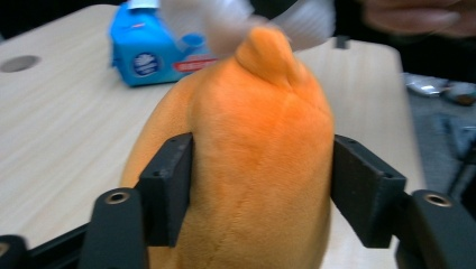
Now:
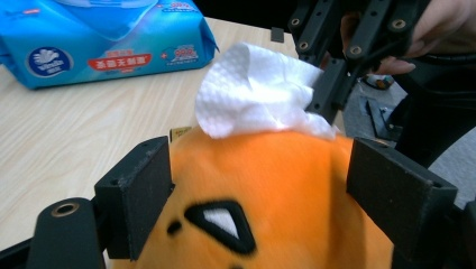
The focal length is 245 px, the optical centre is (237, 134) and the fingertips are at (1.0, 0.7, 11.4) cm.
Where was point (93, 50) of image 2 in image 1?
[179, 55]
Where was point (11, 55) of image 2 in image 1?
[121, 59]
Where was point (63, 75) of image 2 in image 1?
[154, 75]
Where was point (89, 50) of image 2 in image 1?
[175, 55]
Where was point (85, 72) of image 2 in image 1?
[171, 73]
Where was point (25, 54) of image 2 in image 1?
[130, 58]
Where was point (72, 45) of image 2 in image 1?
[164, 50]
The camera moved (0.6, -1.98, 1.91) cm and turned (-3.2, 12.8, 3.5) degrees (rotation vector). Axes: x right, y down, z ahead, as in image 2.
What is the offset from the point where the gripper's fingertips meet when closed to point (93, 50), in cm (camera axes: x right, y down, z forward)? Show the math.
Same point in image 1: (179, 55)
Lens distortion: small
With the camera's turn undone = (179, 55) rotated by (3.2, -12.8, -3.5) degrees = (109, 38)
Disparity in x = 109 - 93 = 16 px
Pixels from centre = 109 - 237 = -128 px
Depth = (focal length · move right - pixels from centre · move ahead) / disparity = (245 · 0.6 - (-128) · 1.91) / 16 = (147 - (-244.48)) / 16 = 391.48 / 16 = 24.5 cm
Right of the camera ≈ -14.6 cm
Down from the camera ≈ -8.5 cm
Offset = (right, down, depth) - fingertips = (-14.6, -8.5, 24.5) - (1.0, 0.7, 11.4) = (-15.6, -9.2, 13.1) cm
Would closing now pinch that exact spot? no
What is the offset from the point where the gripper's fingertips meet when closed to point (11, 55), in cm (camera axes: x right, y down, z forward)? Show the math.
Same point in image 1: (121, 59)
Lens distortion: small
With the camera's turn undone = (121, 59) rotated by (3.2, -12.8, -3.5) degrees = (35, 41)
Disparity in x = 35 - 11 = 24 px
Pixels from centre = 35 - 237 = -202 px
Depth = (focal length · move right - pixels from centre · move ahead) / disparity = (245 · 0.6 - (-202) · 1.91) / 24 = (147 - (-385.82)) / 24 = 532.82 / 24 = 22.2 cm
Right of the camera ≈ -20.7 cm
Down from the camera ≈ -7.3 cm
Offset = (right, down, depth) - fingertips = (-20.7, -7.3, 22.2) - (1.0, 0.7, 11.4) = (-21.7, -8.0, 10.8) cm
Would closing now pinch that exact spot? no
